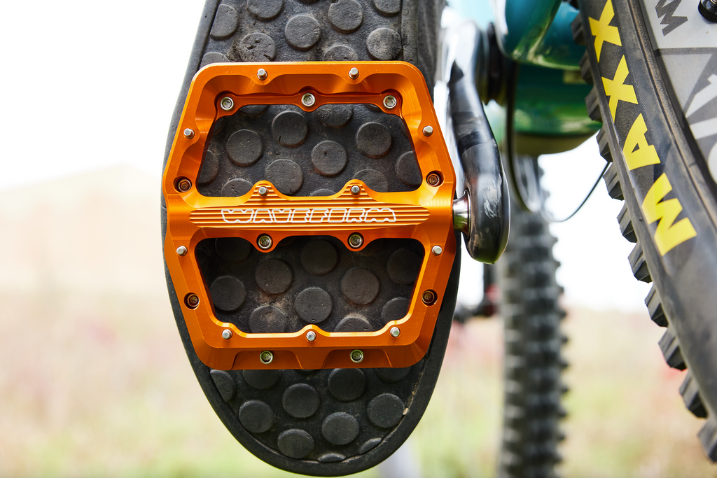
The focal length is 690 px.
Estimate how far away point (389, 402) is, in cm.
27.6
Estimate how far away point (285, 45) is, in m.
0.280
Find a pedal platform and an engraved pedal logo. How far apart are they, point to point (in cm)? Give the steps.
Pedal platform: at (308, 214), depth ≈ 25.7 cm
Engraved pedal logo: at (309, 215), depth ≈ 25.7 cm
Gap in the image plane ≈ 0.1 cm
Depth gap = 25.7 - 25.7 = 0.0 cm
Straight-line distance = √(gap in the image plane² + depth gap²) = √(0.1² + 0.0²) = 0.1 cm
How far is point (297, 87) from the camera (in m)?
0.266
